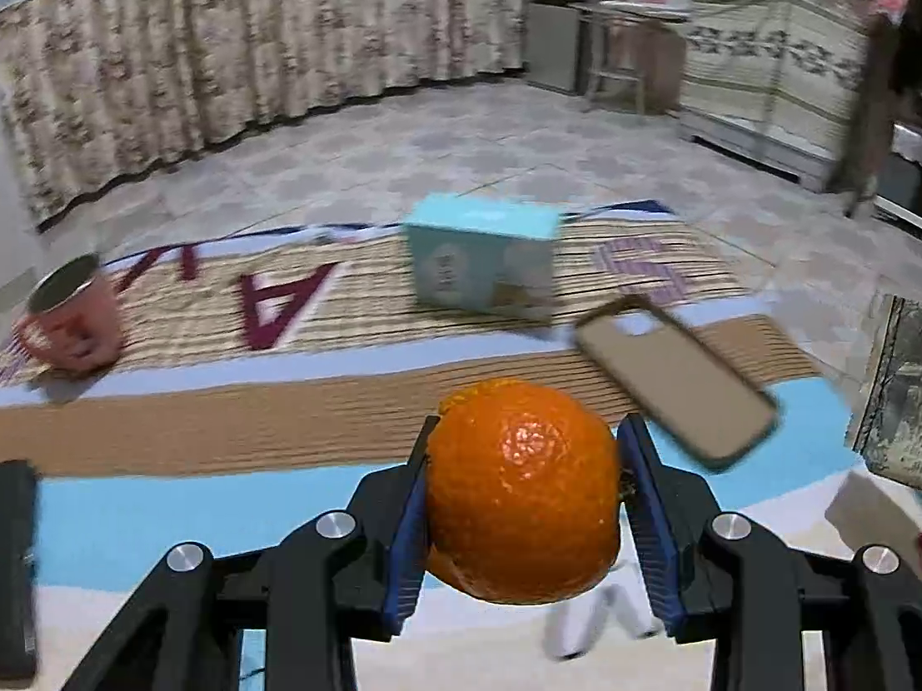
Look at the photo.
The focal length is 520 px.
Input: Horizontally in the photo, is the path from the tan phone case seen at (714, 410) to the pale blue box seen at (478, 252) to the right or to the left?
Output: Left.
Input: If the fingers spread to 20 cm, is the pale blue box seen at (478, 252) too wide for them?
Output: No.
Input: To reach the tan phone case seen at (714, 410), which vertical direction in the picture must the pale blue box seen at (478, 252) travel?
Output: Down.
